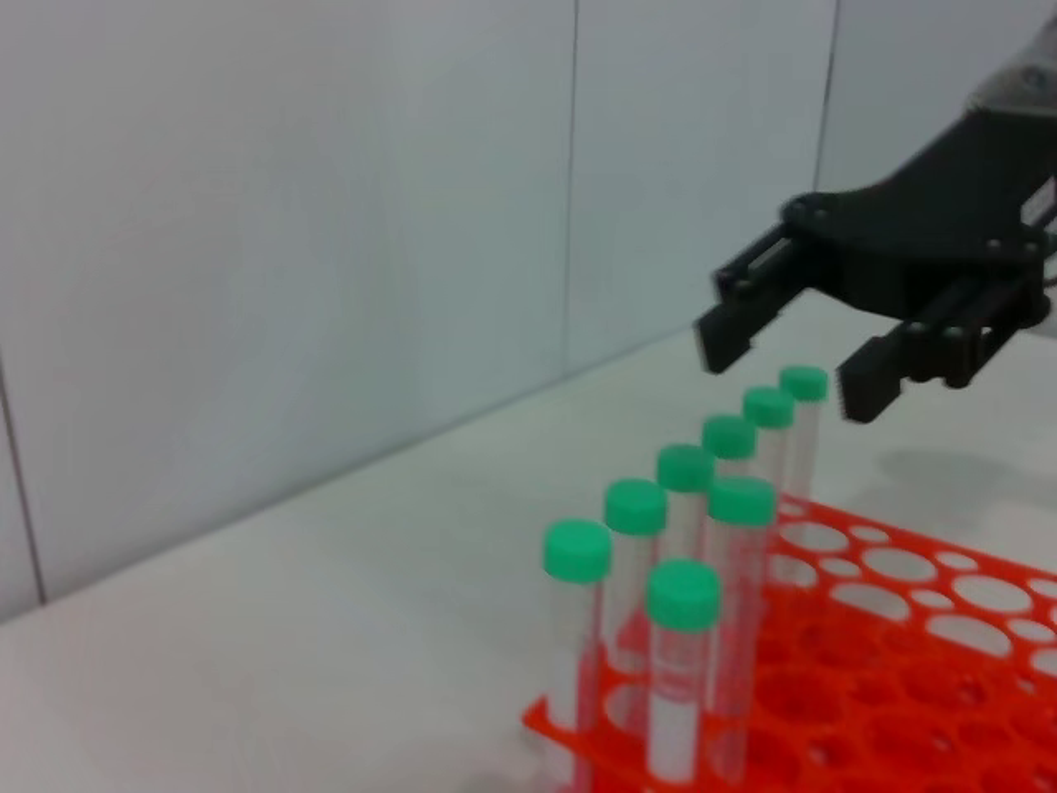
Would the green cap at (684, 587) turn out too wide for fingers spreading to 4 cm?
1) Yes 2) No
2
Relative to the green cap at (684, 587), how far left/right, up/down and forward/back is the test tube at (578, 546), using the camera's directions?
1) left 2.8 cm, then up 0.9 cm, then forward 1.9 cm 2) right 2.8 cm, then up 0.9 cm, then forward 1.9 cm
1
